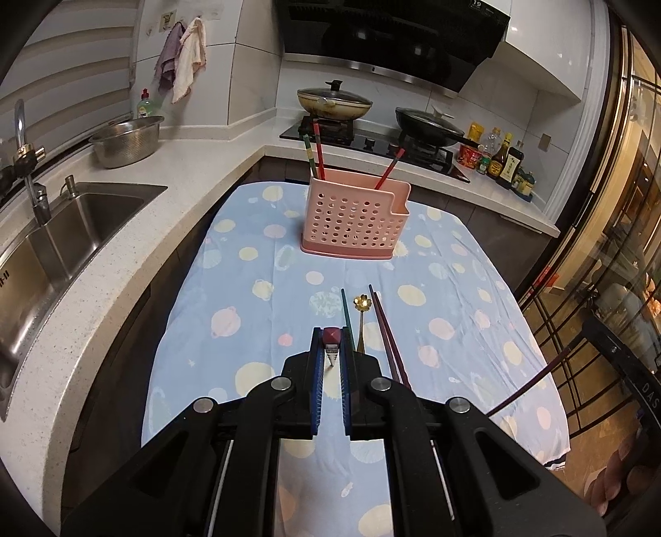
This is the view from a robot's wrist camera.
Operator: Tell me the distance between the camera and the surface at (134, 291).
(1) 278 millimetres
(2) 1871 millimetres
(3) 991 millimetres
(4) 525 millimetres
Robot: (1) 278 millimetres
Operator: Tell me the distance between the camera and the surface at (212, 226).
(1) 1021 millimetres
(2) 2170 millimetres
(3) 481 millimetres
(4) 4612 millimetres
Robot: (3) 481 millimetres
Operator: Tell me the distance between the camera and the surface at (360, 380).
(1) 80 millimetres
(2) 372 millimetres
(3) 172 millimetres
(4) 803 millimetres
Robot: (1) 80 millimetres
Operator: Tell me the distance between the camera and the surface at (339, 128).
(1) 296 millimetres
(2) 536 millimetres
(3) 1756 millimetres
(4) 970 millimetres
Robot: (4) 970 millimetres
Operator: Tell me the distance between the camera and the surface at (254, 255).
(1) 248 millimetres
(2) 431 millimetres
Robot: (2) 431 millimetres
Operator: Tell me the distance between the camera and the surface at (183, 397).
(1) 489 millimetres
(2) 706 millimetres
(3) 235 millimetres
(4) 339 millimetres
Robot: (3) 235 millimetres
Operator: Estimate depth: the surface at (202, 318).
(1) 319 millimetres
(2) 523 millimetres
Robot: (1) 319 millimetres
